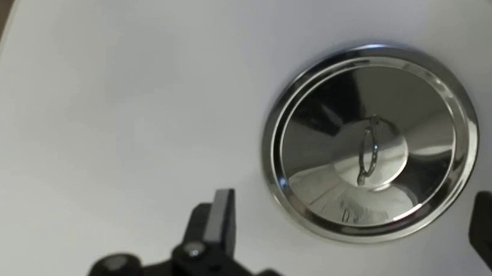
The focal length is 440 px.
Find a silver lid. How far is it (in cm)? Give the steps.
Position in the image: (371, 130)
Edges: (269, 180), (472, 109)
Size in the image = sqrt((472 - 269)^2 + (180 - 109)^2) = 215 px
Actual size: about 9.9 cm
Depth = focal length * actual size / size in the image = 440 * 9.9 / 215 = 20.3 cm
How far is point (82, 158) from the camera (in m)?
0.220
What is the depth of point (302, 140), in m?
0.207
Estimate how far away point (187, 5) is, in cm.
19.0
